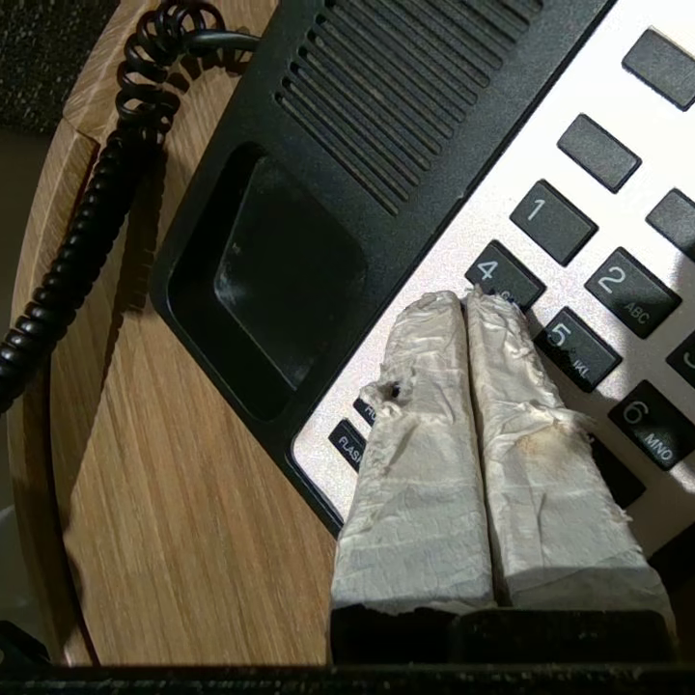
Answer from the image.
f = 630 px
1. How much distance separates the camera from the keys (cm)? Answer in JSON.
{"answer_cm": 11}
